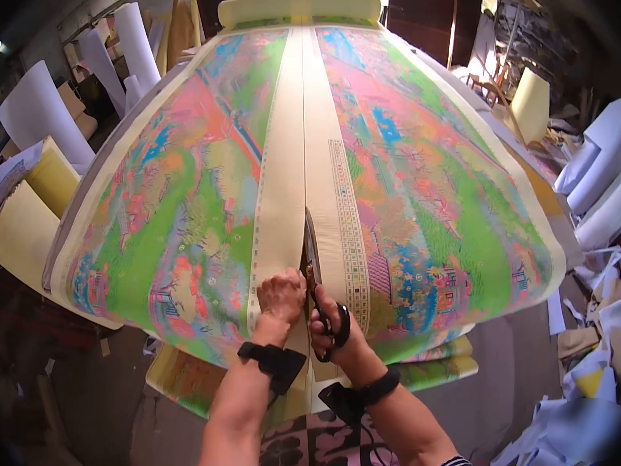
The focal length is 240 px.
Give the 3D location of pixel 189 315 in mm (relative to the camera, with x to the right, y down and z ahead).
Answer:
(-212, 143, 363)

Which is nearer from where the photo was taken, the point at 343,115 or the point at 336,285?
the point at 336,285

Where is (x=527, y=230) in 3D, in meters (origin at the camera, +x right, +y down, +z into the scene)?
(0.583, -0.010, 0.444)

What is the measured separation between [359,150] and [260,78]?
58.8 cm

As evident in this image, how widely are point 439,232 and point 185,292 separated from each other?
19.59 inches

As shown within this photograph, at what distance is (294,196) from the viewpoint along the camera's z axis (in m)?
0.472

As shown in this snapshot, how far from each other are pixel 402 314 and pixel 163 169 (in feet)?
2.245

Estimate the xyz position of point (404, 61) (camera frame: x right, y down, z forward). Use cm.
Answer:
(55.3, -100.3, 105.9)

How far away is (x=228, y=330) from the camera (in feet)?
1.206

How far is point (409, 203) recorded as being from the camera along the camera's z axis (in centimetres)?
47.6

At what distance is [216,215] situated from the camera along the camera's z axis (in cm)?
47.7

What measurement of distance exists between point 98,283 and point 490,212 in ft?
3.112

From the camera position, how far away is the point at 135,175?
22.32 inches

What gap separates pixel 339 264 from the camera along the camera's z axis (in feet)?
1.285

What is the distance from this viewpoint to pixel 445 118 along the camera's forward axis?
71.7 centimetres

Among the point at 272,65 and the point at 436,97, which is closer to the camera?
the point at 436,97

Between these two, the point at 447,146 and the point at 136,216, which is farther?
the point at 447,146

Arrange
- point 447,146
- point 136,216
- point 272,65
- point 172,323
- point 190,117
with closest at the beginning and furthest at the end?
point 172,323 → point 136,216 → point 447,146 → point 190,117 → point 272,65

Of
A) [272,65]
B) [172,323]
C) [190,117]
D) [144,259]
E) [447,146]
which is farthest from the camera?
[272,65]

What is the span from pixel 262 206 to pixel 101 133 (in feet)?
8.989

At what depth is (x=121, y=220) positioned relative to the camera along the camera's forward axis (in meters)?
0.478

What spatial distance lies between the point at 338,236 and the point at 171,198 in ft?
1.337

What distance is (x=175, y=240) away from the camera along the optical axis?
1.473 feet
